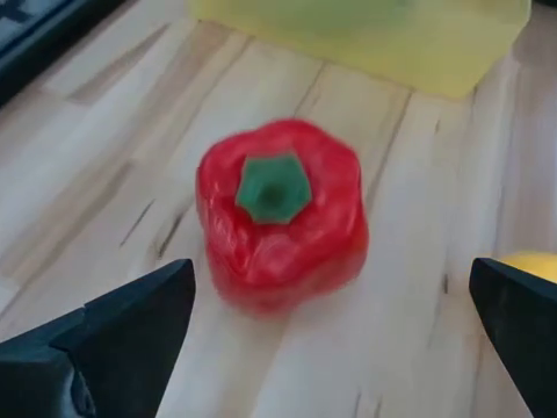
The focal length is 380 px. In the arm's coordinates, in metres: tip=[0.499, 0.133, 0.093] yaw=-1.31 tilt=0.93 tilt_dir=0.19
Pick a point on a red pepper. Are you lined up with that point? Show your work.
Red pepper: pixel (281, 209)
Where the gripper would land, going straight down: (302, 351)
Gap right in the image ≈ -0.015 m
Gap up in the image ≈ 0.034 m
Image right, in the arm's axes = (cos(yaw), sin(yaw)) = (cos(-1.31), sin(-1.31)) = (0.258, -0.966)
Image up, in the arm's axes = (-sin(yaw), cos(yaw)) = (0.966, 0.258)
Move = gap right * image right + gap up * image up = -0.015 * (0.258, -0.966) + 0.034 * (0.966, 0.258) = (0.029, 0.023) m
New position = tip + move = (0.499, 0.133) + (0.029, 0.023) = (0.528, 0.156) m
Distance to move = sqrt(0.029^2 + 0.023^2) = 0.037 m
Lined up (within 0.02 m)? 0.037 >= 0.02, so no
